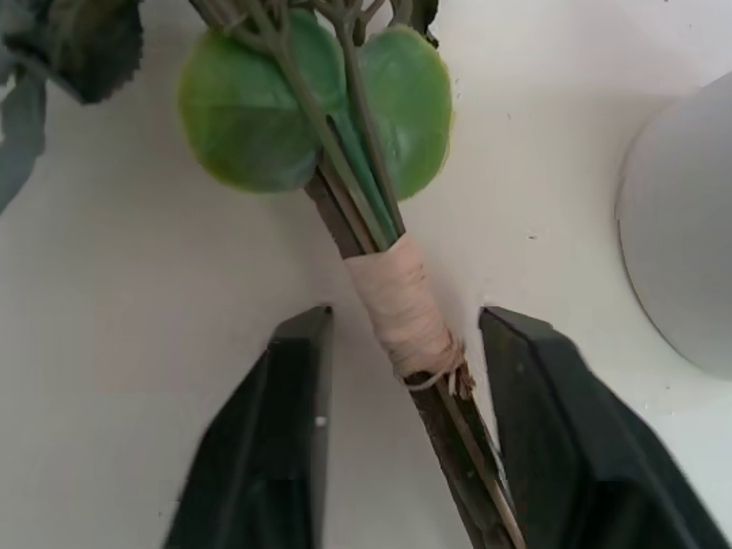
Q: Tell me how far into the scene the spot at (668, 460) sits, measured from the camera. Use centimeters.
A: It's roughly 7 cm from the lens.
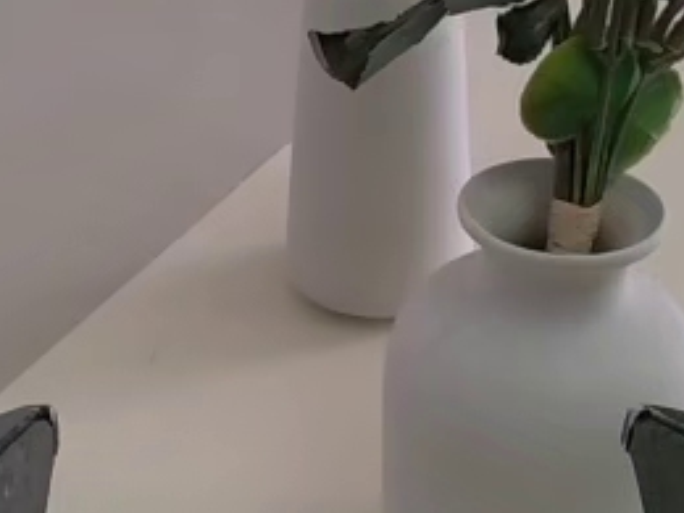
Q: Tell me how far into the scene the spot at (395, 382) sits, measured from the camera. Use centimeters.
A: It's roughly 25 cm from the lens.
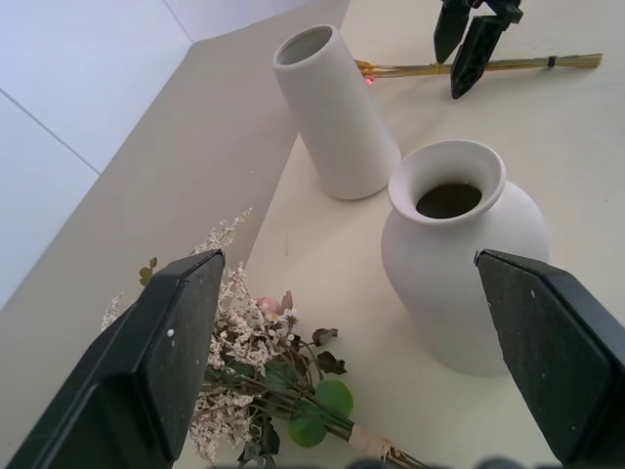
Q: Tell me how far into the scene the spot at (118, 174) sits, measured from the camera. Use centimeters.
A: It's roughly 65 cm from the lens.
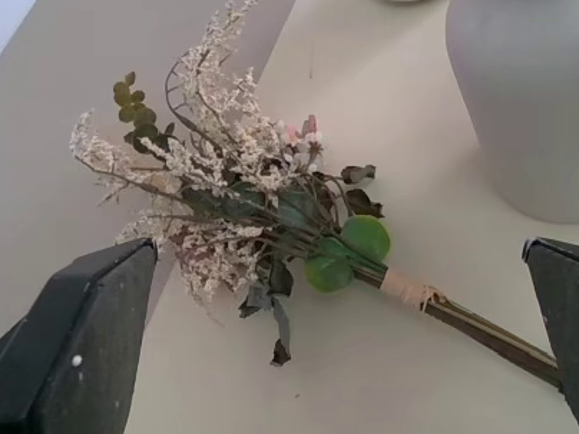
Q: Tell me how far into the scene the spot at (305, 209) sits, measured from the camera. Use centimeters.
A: It's roughly 27 cm from the lens.
